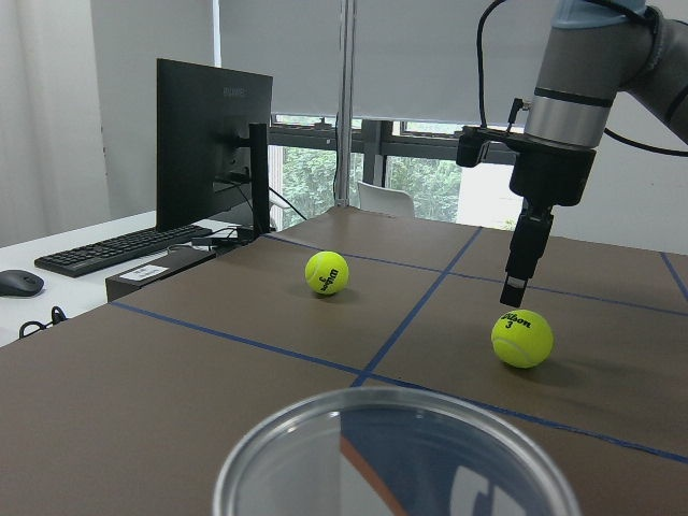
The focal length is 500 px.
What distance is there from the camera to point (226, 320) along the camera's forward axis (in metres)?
0.677

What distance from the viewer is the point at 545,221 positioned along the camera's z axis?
1.648ft

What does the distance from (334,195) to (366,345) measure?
0.799m

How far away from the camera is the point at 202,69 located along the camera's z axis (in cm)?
98.5

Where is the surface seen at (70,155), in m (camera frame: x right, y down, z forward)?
(-1.178, -0.451, 2.144)

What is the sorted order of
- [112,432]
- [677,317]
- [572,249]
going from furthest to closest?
[572,249] → [677,317] → [112,432]

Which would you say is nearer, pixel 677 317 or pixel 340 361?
pixel 340 361

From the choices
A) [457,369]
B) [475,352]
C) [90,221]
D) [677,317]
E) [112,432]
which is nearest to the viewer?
[112,432]

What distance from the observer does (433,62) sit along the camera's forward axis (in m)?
2.379

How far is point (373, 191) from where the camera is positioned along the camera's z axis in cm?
211.1

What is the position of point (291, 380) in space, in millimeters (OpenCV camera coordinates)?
(-57, 132, 547)

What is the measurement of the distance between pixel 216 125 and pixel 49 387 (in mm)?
699

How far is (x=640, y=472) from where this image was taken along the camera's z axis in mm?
433

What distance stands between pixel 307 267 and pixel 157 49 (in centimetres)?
194.1

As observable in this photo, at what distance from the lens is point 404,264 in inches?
36.88

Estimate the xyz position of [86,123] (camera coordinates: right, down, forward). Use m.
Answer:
(-1.071, -0.569, 2.070)

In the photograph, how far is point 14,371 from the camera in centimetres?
53.6

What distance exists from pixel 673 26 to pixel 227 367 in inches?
22.49

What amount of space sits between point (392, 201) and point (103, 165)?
1.221m

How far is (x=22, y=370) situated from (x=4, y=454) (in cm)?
14.5

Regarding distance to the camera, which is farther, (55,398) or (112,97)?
(112,97)

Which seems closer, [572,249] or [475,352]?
[475,352]

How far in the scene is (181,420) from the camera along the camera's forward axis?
1.544 ft
